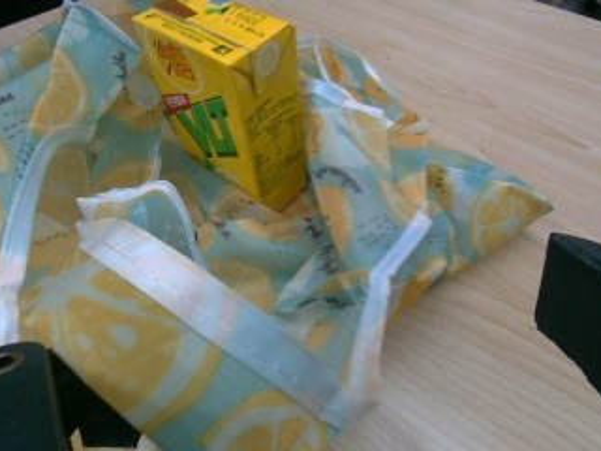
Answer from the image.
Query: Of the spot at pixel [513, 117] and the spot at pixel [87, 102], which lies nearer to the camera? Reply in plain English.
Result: That's the spot at pixel [87, 102].
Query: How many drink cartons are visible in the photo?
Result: There is one drink carton.
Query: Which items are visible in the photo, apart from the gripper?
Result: Yellow drink carton, fruit-patterned bag, wooden table
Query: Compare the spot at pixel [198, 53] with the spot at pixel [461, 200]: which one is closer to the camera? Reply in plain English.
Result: The spot at pixel [198, 53], it seems.
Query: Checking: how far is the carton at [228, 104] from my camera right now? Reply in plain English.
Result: Somewhere near 18.2 centimeters.
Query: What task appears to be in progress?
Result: The gripper appears to be either placing a drink carton into a patterned bag or removing it from the bag.
